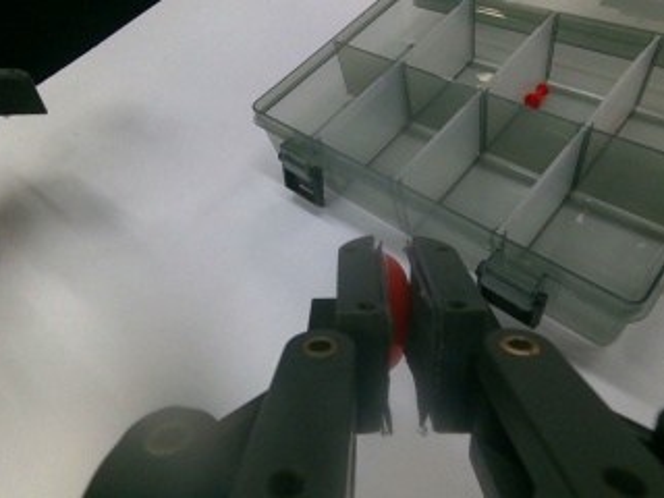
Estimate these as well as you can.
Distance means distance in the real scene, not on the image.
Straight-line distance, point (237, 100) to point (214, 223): 10.5 centimetres.
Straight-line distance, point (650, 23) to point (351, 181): 20.3 centimetres.
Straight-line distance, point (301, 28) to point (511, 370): 34.1 centimetres.
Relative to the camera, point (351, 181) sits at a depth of 21.2 centimetres.
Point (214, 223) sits 25.8 centimetres from the camera.
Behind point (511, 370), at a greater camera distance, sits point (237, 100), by 25.2 centimetres.
